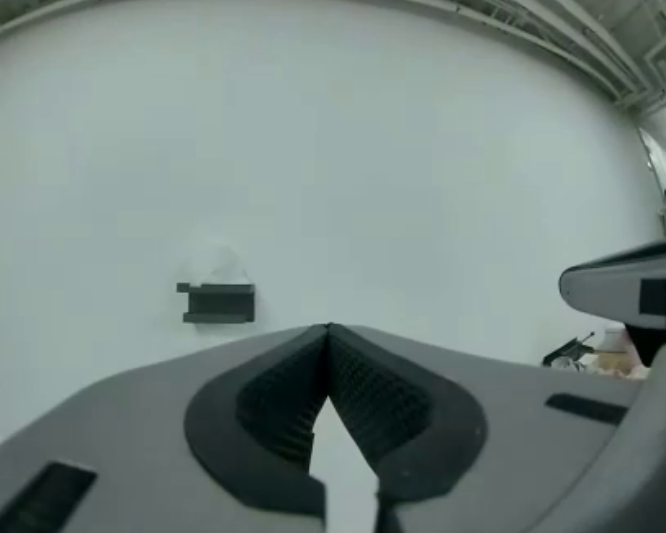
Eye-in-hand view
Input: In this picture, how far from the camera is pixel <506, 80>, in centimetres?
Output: It's 96.8 centimetres away.
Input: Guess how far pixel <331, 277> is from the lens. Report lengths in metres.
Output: It's about 0.679 metres away.
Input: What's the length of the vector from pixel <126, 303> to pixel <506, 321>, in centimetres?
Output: Approximately 117.6 centimetres.
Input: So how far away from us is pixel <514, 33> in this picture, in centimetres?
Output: The camera is 96.6 centimetres from pixel <514, 33>.
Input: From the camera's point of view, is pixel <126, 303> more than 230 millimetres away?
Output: Yes
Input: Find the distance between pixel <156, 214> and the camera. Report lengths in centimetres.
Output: Pixel <156, 214> sits about 58.7 centimetres away.
